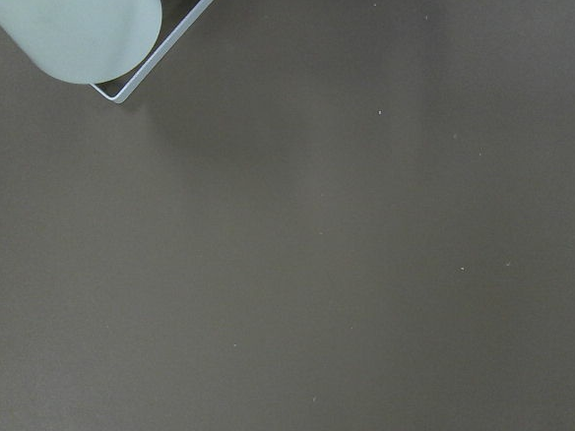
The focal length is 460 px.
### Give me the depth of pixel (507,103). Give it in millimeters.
337 mm

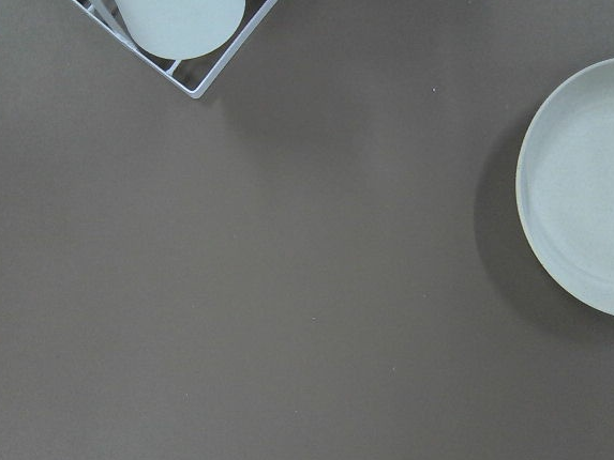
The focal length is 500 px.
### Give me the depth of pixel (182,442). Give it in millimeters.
373 mm

